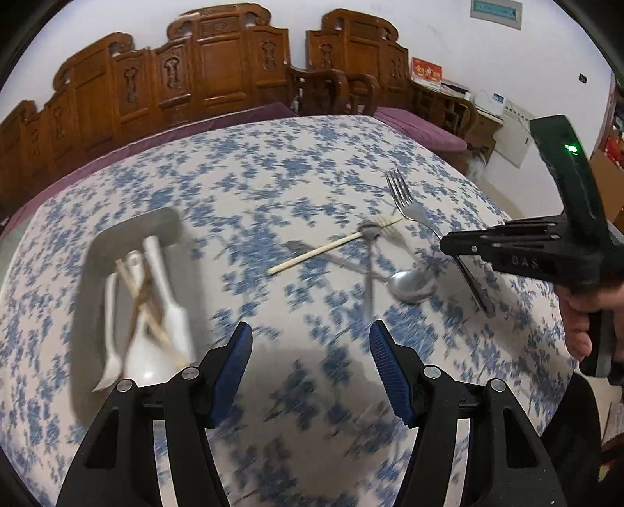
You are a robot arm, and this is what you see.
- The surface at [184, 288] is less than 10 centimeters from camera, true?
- No
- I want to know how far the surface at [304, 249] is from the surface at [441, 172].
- 37.3 centimeters
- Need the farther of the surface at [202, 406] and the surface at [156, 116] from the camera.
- The surface at [156, 116]
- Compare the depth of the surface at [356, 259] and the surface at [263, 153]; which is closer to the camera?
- The surface at [356, 259]
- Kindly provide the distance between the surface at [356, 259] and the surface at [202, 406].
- 21.8 centimeters
